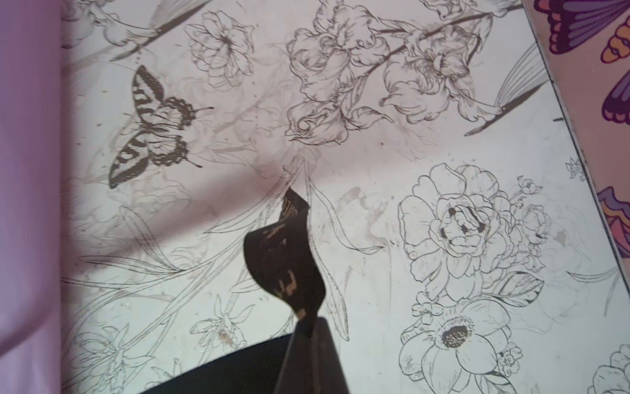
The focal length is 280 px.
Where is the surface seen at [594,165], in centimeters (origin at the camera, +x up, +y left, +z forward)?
(3.4, -30.6, 31.8)

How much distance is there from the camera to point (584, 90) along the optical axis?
11.95 inches

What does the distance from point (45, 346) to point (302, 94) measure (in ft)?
0.759

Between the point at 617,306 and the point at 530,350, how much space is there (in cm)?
9.4

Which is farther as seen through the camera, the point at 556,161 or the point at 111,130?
the point at 556,161

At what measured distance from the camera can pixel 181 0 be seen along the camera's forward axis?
0.739ft

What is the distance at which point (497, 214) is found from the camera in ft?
0.836

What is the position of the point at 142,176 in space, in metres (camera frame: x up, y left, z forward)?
(0.015, 0.131, 0.213)

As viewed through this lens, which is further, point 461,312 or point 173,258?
point 461,312

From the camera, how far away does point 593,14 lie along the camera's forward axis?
0.899 ft

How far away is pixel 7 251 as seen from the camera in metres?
0.165

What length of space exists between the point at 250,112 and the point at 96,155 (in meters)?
0.118

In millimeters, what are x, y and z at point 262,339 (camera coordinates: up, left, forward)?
(-98, 39, 219)

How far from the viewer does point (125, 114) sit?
214 millimetres

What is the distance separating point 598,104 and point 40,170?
0.488 metres

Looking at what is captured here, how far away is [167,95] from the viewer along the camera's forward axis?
21.9cm

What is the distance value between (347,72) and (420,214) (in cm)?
13.0

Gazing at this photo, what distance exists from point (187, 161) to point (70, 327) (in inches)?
5.20

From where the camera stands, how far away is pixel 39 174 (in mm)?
177

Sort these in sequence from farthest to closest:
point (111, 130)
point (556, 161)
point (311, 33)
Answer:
point (556, 161), point (311, 33), point (111, 130)

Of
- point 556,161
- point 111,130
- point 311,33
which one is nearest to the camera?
point 111,130

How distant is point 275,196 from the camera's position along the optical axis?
227 mm

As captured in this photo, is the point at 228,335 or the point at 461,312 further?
the point at 461,312
